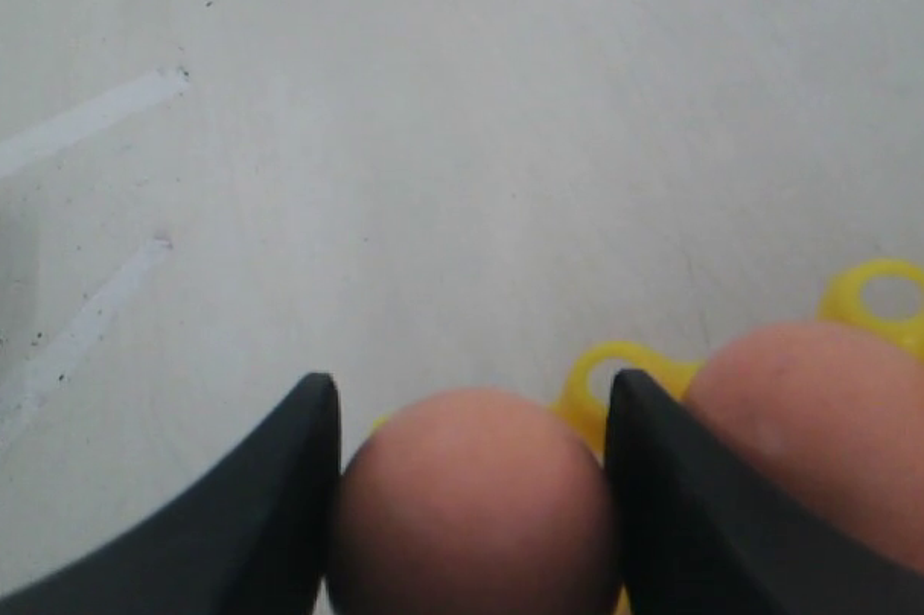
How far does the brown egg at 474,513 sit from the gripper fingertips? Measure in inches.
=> 1.2 inches
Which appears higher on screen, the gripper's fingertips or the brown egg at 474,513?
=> the gripper's fingertips
